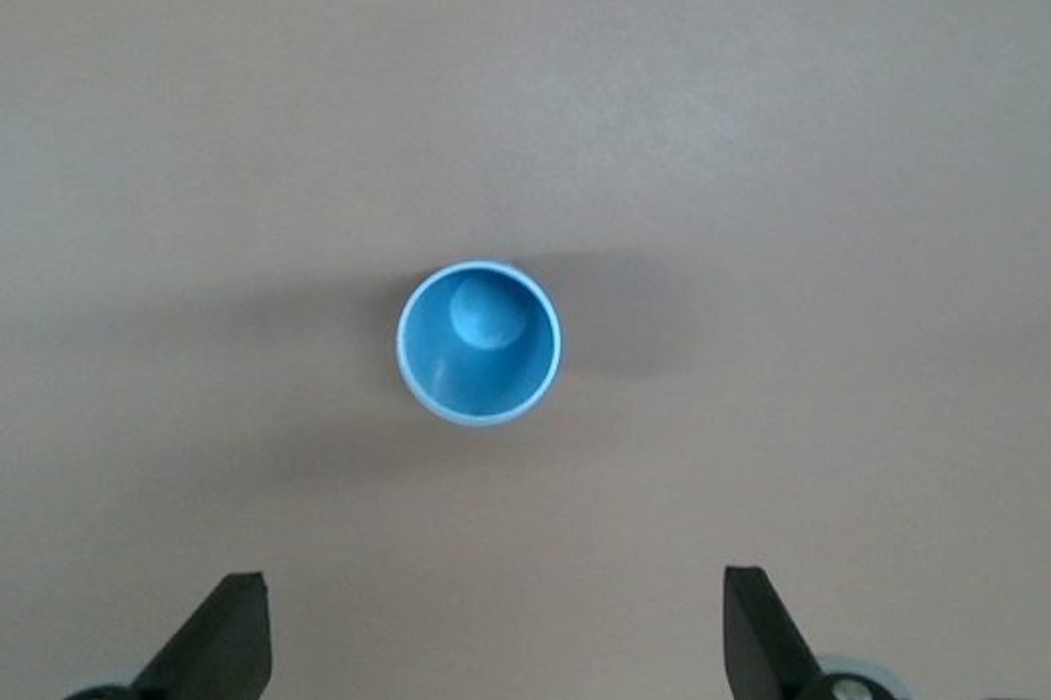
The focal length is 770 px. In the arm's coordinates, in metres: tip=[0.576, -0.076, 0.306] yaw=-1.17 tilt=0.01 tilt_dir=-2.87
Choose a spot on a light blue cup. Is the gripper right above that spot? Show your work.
Light blue cup: at (477, 334)
Going straight down, the gripper lands at: (524, 346)
Gap right in the image ≈ -0.029 m
Gap up in the image ≈ 0.004 m
Image right, in the arm's axes = (cos(yaw), sin(yaw)) = (cos(-1.17), sin(-1.17)) = (0.390, -0.921)
Image up, in the arm's axes = (-sin(yaw), cos(yaw)) = (0.921, 0.390)
Move = gap right · image right + gap up · image up = -0.029 · (0.390, -0.921) + 0.004 · (0.921, 0.390) = (-0.008, 0.028) m
Target = tip + move = (0.576, -0.076) + (-0.008, 0.028) = (0.568, -0.048) m
Length of the move = √((-0.008)² + 0.028²) = 0.029 m
Lined up (within 0.02 m)? 0.029 ≥ 0.02, so no
